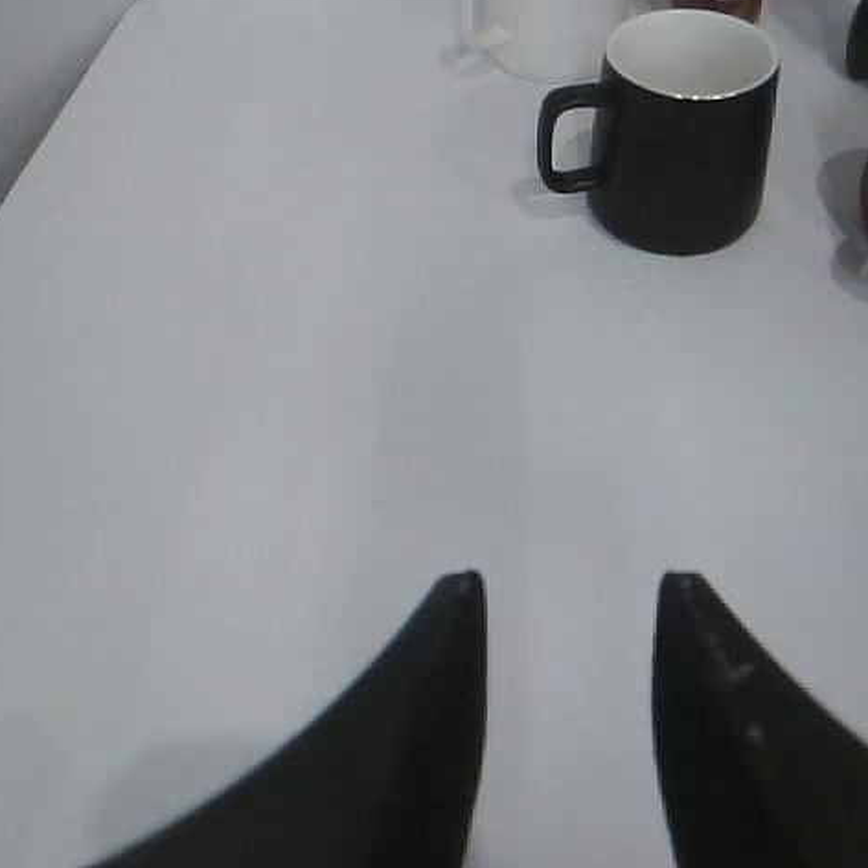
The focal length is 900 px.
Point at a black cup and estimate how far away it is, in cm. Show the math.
Position in the image: (685, 96)
Edges: (542, 111), (768, 144)
Span in pixels = sqrt((768 - 542)^2 + (144 - 111)^2) = 228 px
True span: about 10.4 cm
Depth = focal length * true span / span in pixels = 900 * 10.4 / 228 = 41.1 cm
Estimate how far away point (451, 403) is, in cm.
37.7
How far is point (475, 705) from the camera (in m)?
0.106
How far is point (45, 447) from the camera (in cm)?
35.9
